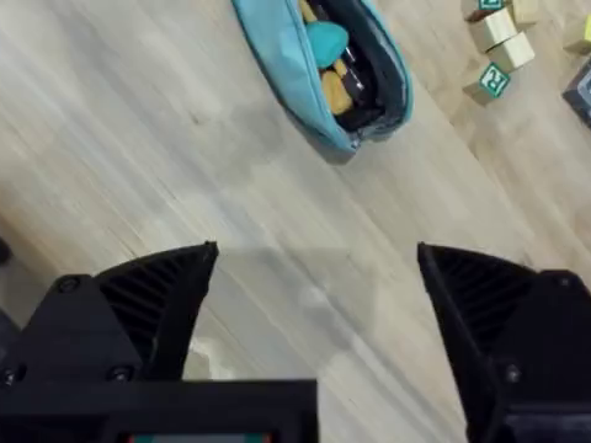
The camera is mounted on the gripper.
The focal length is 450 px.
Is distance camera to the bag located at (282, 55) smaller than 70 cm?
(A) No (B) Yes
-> (B)
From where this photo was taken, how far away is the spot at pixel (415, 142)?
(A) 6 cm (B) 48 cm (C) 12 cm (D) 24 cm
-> (B)
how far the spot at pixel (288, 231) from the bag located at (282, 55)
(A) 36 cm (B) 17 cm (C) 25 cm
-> (B)
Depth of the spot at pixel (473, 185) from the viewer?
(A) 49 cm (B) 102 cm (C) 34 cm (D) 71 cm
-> (A)
